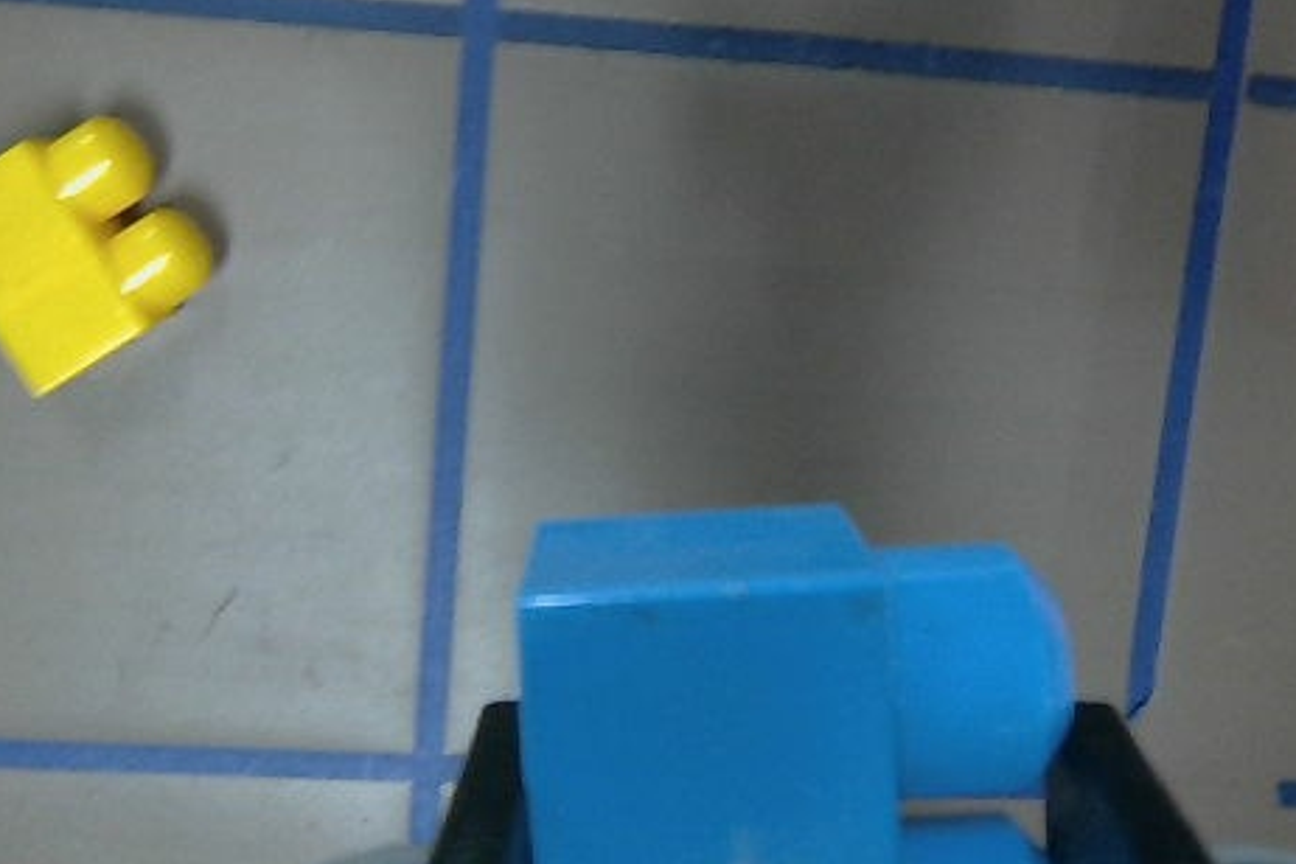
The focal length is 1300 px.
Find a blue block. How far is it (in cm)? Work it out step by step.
Location: (750, 677)
Edges: (523, 732), (1061, 732)
Size in the image = 1061 - 523 = 538 px
Real size ≈ 5.9 cm
Depth = focal length * real size / size in the image = 1300 * 5.9 / 538 = 14.3 cm
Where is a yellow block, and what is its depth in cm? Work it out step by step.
Location: (65, 281)
Edges: (7, 152), (131, 339)
Size in the image = sqrt((131 - 7)^2 + (339 - 152)^2) = 224 px
Real size ≈ 6.3 cm
Depth = focal length * real size / size in the image = 1300 * 6.3 / 224 = 36.6 cm
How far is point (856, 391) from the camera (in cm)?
42.7
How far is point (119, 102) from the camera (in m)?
0.396
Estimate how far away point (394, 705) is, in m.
0.431
